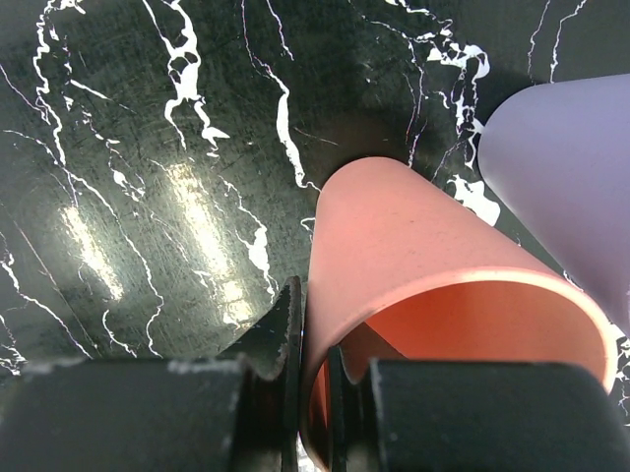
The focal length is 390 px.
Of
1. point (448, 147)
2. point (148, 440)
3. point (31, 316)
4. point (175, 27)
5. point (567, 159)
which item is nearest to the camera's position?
point (148, 440)

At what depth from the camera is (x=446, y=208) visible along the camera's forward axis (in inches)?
4.57

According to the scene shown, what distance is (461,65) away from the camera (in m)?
0.186

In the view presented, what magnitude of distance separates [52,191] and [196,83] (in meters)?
0.100

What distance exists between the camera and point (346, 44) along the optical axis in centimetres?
18.1

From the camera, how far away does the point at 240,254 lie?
0.226 metres

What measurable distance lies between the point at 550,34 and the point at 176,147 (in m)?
0.191

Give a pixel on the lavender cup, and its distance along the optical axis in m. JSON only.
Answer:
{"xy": [561, 167], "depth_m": 0.123}

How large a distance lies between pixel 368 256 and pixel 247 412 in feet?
0.191

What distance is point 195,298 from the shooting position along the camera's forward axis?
23.7cm

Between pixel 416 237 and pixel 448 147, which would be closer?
pixel 416 237

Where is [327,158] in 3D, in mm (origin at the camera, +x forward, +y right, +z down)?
(204, 4, -43)

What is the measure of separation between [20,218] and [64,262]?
0.032 meters

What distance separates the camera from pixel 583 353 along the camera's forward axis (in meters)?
0.100

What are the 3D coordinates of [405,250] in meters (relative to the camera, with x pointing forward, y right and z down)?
(0.093, 0.021, 0.002)

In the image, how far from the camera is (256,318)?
0.245 metres

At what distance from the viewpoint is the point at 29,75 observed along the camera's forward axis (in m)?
0.182

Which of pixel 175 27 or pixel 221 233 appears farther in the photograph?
pixel 221 233
